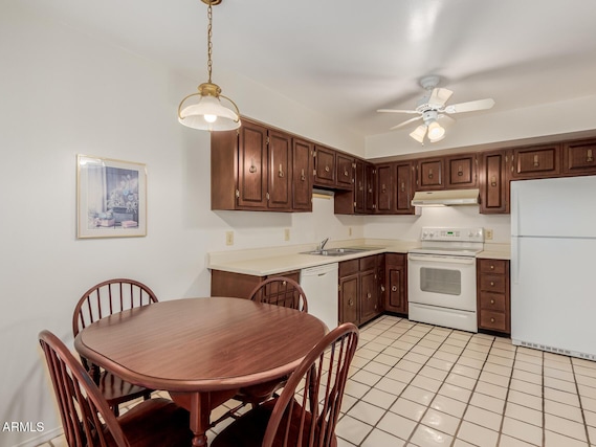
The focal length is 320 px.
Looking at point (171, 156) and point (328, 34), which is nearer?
point (328, 34)

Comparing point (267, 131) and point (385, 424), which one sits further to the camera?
point (267, 131)

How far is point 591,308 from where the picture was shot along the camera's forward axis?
2801mm

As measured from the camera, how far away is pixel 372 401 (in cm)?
220

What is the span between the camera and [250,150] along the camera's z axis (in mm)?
2711

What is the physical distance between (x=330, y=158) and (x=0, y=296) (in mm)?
2979

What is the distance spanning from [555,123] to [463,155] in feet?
3.00

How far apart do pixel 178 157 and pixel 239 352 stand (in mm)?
1797

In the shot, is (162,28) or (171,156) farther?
(171,156)

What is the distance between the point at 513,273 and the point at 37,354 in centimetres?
390

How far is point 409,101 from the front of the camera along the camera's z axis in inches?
124

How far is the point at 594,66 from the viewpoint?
2.44 m

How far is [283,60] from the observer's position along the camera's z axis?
242cm

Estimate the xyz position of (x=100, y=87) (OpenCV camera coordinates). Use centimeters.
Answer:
(-128, -88, 210)

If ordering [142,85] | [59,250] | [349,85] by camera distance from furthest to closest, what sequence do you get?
[349,85] → [142,85] → [59,250]

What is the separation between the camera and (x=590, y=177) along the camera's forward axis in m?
2.82

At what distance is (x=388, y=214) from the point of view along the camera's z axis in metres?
4.47

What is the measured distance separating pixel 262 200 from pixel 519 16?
7.03 feet

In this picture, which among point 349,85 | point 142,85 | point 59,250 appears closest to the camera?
point 59,250

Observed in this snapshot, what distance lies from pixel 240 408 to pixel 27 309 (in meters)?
1.38

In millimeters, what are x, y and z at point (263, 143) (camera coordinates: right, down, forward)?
(-303, -702, 2826)

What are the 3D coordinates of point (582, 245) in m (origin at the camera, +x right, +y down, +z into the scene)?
(2.58, 0.20, 2.83)

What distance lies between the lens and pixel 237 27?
79.5 inches
